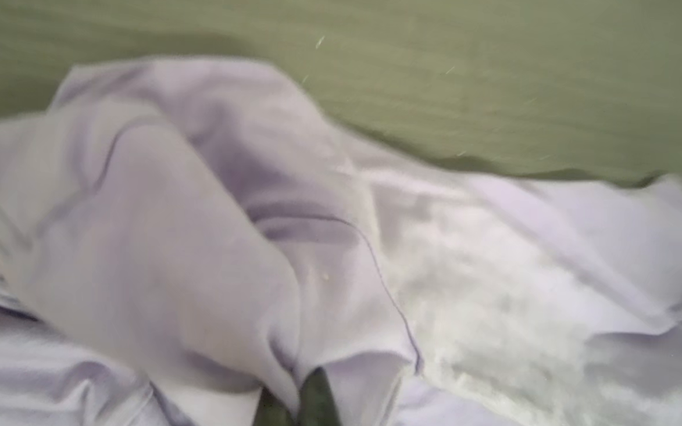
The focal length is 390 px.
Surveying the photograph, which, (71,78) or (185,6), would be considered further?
(185,6)

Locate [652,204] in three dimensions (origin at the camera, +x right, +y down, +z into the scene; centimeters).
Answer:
(27.9, -1.1, 39.7)

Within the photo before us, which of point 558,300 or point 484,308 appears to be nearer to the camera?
point 484,308

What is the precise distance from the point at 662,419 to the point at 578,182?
180 millimetres

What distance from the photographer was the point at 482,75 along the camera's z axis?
1.083 feet

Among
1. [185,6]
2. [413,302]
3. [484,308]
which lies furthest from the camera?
[484,308]

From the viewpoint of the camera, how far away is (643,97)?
43.0 centimetres

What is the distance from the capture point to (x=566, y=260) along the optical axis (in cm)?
34.3

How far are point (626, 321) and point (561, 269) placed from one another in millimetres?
81

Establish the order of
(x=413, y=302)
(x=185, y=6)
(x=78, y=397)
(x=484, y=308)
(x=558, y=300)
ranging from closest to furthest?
(x=78, y=397), (x=185, y=6), (x=413, y=302), (x=484, y=308), (x=558, y=300)

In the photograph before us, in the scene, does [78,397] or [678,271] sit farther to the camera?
[678,271]

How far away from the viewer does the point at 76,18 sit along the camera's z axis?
191 millimetres

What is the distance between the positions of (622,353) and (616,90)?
0.747ft

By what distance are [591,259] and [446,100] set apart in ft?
0.56

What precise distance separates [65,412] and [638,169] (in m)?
0.49

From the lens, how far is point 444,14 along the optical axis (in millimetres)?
317

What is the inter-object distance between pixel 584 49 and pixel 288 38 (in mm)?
304

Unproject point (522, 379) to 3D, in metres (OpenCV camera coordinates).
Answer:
(0.124, 0.107, 0.306)

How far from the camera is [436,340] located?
0.894ft

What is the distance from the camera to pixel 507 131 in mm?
337

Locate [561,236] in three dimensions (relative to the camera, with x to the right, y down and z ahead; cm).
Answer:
(17.3, 1.5, 34.1)

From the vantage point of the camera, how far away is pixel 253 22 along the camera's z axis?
0.787 ft

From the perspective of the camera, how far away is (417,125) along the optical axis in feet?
0.97
